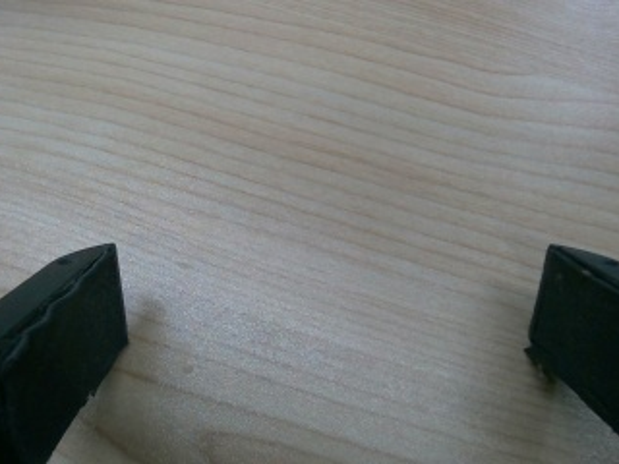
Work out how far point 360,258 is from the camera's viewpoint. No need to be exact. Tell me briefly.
Roughly 10 cm from the viewpoint.

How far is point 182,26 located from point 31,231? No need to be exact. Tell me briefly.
Estimated: 8 cm.

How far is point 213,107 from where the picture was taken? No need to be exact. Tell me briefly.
Approximately 13 cm.

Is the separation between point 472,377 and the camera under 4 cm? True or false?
False.

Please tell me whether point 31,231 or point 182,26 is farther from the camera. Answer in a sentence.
Point 182,26 is farther.

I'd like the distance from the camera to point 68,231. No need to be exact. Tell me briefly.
About 11 cm.

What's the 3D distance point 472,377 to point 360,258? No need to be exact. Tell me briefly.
roughly 4 cm

